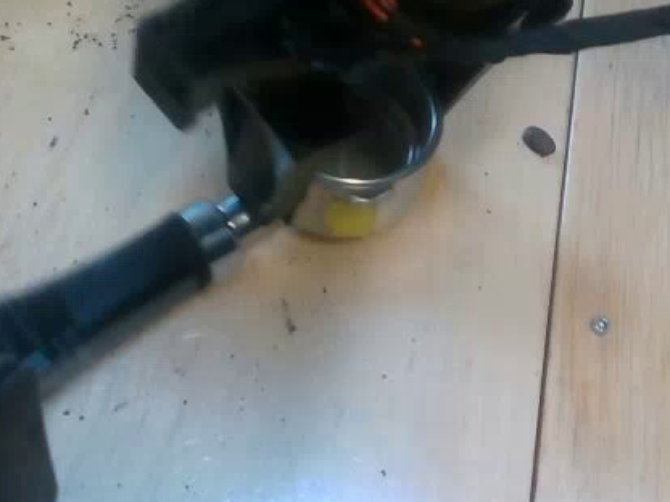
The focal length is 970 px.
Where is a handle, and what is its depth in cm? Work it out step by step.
Position in the image: (45, 320)
Opposite edges: (93, 263), (121, 317)
Size in the image = sqrt((121 - 93)**2 + (317 - 263)**2) = 61 px
Real size ~ 1.8 cm
Distance = focal length * real size / size in the image = 970 * 1.8 / 61 = 28.6 cm
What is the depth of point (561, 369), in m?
0.306
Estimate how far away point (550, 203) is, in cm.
33.7
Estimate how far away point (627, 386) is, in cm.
30.5
